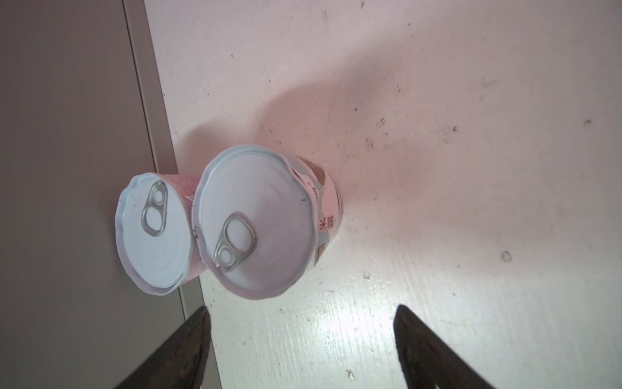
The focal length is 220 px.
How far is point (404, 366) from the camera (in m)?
0.086
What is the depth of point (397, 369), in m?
0.146
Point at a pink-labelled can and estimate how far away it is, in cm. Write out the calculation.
Location: (156, 243)
Edges: (154, 173), (164, 294)
Span in pixels = √((164 - 154)² + (294 - 173)²) = 121 px
Physical span ≈ 7.4 cm
Distance = focal length × physical span / span in pixels = 220 × 7.4 / 121 = 13.5 cm
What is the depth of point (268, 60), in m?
0.174
